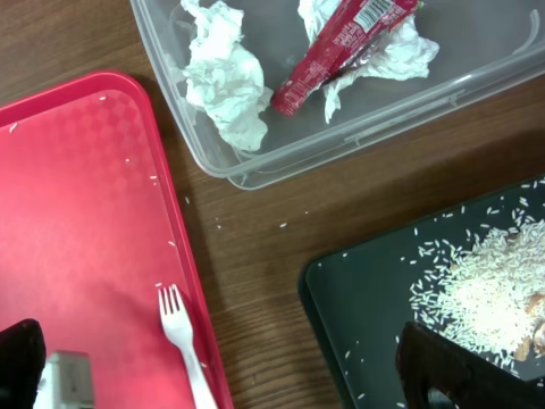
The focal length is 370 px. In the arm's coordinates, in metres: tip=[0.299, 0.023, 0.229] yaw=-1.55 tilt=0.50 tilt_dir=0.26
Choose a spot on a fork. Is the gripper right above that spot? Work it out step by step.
Fork: at (174, 316)
Spot straight below the gripper: (256, 258)
Error right in the image ≈ -0.073 m
Error up in the image ≈ -0.052 m
Image right, in the arm's axes = (cos(yaw), sin(yaw)) = (cos(-1.55), sin(-1.55)) = (0.021, -1.000)
Image up, in the arm's axes = (-sin(yaw), cos(yaw)) = (1.000, 0.021)
Move = error right × image right + error up × image up = -0.073 × (0.021, -1.000) + (-0.052) × (1.000, 0.021) = (-0.054, 0.072) m
Goal = tip + move = (0.299, 0.023) + (-0.054, 0.072) = (0.245, 0.095) m
Distance to move = √((-0.054)² + 0.072²) = 0.090 m
Lined up (within 0.02 m)? 0.090 ≥ 0.02, so no
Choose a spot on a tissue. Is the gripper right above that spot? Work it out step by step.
Tissue: at (227, 92)
Spot straight below the gripper: (256, 258)
Error right in the image ≈ -0.021 m
Error up in the image ≈ 0.135 m
Image right, in the arm's axes = (cos(yaw), sin(yaw)) = (cos(-1.55), sin(-1.55)) = (0.021, -1.000)
Image up, in the arm's axes = (-sin(yaw), cos(yaw)) = (1.000, 0.021)
Move = error right × image right + error up × image up = -0.021 × (0.021, -1.000) + 0.135 × (1.000, 0.021) = (0.135, 0.024) m
Goal = tip + move = (0.299, 0.023) + (0.135, 0.024) = (0.434, 0.047) m
Distance to move = √(0.135² + 0.024²) = 0.137 m
Lined up (within 0.02 m)? 0.137 ≥ 0.02, so no
